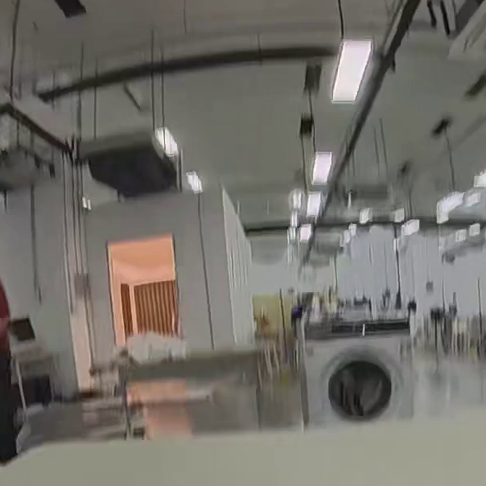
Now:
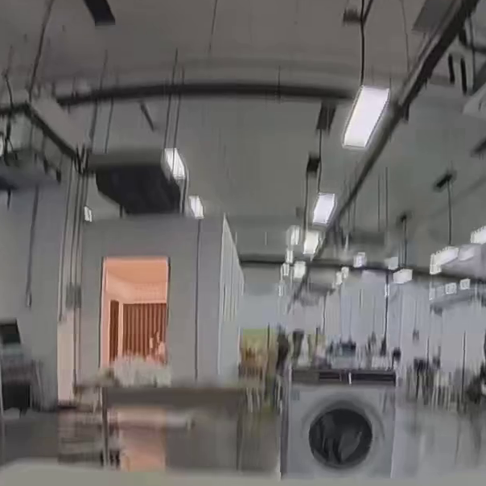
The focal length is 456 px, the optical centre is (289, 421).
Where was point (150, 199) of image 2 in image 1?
[146, 179]
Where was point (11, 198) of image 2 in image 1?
[8, 198]
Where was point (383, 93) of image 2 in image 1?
[366, 45]
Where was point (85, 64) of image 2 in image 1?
[63, 57]
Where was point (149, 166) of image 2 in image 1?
[141, 148]
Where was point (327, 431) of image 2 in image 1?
[346, 386]
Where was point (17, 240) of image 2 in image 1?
[18, 239]
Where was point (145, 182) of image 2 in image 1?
[138, 164]
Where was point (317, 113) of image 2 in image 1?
[303, 73]
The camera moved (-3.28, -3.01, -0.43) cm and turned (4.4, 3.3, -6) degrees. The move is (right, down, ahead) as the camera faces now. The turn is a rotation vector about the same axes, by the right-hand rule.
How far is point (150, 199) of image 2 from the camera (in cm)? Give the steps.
Same point in image 1: (146, 179)
Lens distortion: too large to triangulate
Depth by eye ≈ 617.7 cm
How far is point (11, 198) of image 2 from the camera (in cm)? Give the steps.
Same point in image 1: (8, 198)
Lens distortion: too large to triangulate
Depth by eye ≈ 574.4 cm
